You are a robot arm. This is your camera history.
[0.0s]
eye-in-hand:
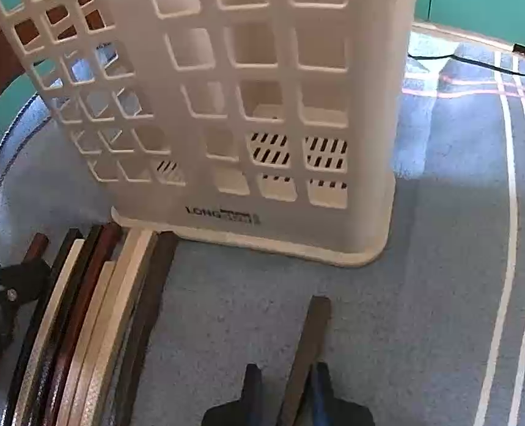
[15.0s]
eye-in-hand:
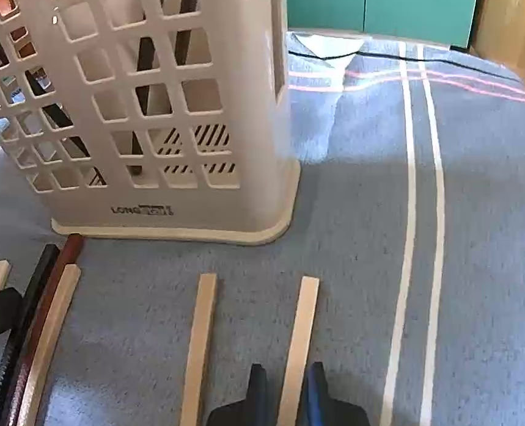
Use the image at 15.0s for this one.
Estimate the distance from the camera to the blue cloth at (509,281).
around 4.9 in
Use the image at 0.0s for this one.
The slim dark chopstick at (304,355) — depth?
around 4.7 in
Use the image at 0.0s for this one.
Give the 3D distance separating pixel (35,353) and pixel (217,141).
around 4.6 in
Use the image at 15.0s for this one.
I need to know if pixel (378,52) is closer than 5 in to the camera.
no
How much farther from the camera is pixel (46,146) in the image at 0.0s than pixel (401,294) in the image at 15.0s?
3.5 in
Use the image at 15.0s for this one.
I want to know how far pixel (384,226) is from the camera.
around 6.1 in
